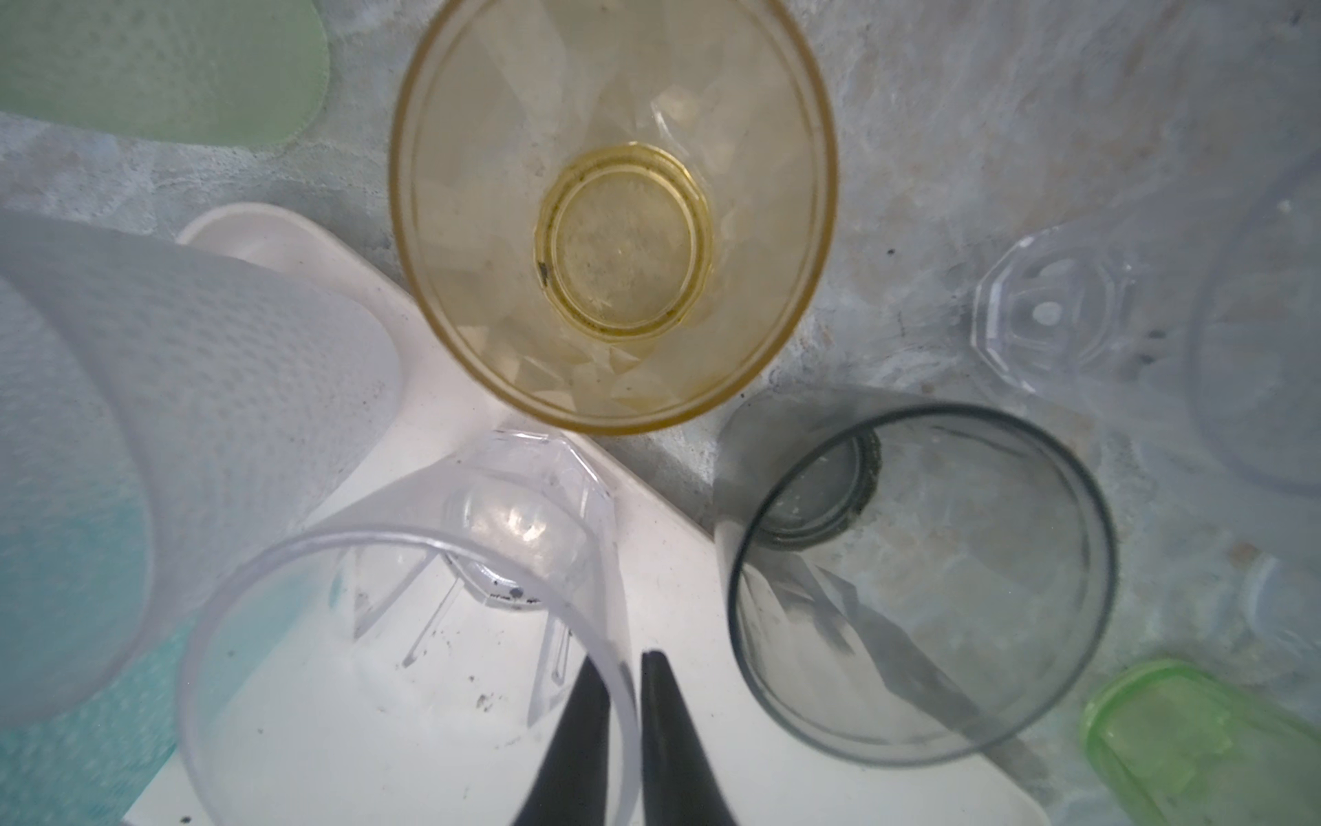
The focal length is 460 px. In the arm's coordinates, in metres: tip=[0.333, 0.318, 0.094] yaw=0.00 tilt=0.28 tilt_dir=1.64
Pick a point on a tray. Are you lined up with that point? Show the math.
Tray: pixel (671, 544)
Spot straight below the gripper: (625, 517)
Gap right in the image: about 0.017 m
Gap up in the image: about -0.010 m
Image right, in the arm's axes = (cos(yaw), sin(yaw)) = (cos(0.00), sin(0.00)) = (1.000, 0.000)
Image up, in the arm's axes = (-sin(yaw), cos(yaw)) = (0.000, 1.000)
Move = gap right * image right + gap up * image up = 0.017 * (1.000, 0.000) + (-0.010) * (0.000, 1.000) = (0.017, -0.010) m
Target = tip + move = (0.333, 0.318) + (0.017, -0.010) = (0.350, 0.308) m
Length of the move = sqrt(0.017^2 + (-0.010)^2) = 0.01972 m
Lined up (within 0.02 m)? 0.01972 < 0.02, so yes
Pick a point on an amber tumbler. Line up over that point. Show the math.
Amber tumbler: pixel (614, 214)
Spot straight below the gripper: (625, 517)
Gap right in the image: about -0.004 m
Gap up in the image: about 0.097 m
Image right, in the arm's axes = (cos(yaw), sin(yaw)) = (cos(0.00), sin(0.00)) = (1.000, 0.000)
Image up, in the arm's axes = (-sin(yaw), cos(yaw)) = (0.000, 1.000)
Move = gap right * image right + gap up * image up = -0.004 * (1.000, 0.000) + 0.097 * (0.000, 1.000) = (-0.004, 0.097) m
Target = tip + move = (0.333, 0.318) + (-0.004, 0.097) = (0.329, 0.415) m
Length of the move = sqrt((-0.004)^2 + 0.097^2) = 0.097 m
Lined up before the move (within 0.02 m)? 0.097 >= 0.02, so no
